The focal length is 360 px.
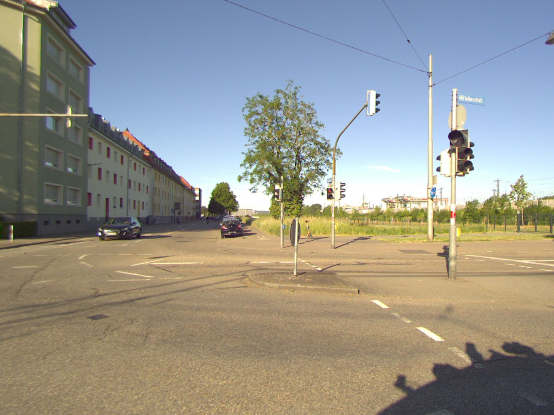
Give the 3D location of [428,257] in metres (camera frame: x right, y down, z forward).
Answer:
(5.32, 1.69, 12.11)

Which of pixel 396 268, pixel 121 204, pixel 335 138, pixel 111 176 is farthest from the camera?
pixel 121 204

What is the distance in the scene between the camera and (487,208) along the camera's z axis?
69035 millimetres

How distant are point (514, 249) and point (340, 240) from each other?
8749mm

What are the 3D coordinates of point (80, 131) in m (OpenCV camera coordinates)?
(-19.39, -7.21, 37.32)

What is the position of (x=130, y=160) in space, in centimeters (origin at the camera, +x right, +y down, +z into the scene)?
(-2207, -686, 5633)

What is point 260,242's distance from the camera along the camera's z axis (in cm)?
1971

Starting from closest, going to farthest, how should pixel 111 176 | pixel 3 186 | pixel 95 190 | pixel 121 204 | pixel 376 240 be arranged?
pixel 376 240
pixel 3 186
pixel 95 190
pixel 111 176
pixel 121 204

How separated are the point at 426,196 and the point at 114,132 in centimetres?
4505

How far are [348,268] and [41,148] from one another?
96.5 ft

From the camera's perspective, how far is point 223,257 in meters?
10.8

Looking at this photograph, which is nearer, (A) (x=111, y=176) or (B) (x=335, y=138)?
(B) (x=335, y=138)

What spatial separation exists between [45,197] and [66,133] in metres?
6.19

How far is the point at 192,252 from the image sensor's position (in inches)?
487

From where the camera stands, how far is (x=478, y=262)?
1057 cm

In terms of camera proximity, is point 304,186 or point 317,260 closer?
point 317,260

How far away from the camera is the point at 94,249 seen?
43.2 feet

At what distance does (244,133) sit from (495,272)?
34.8m

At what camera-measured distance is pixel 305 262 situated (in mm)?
10007

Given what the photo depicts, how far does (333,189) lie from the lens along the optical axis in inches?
687

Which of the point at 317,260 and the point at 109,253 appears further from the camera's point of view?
the point at 109,253

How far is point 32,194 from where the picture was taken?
1140 inches

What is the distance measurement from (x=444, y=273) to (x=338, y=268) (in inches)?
96.6
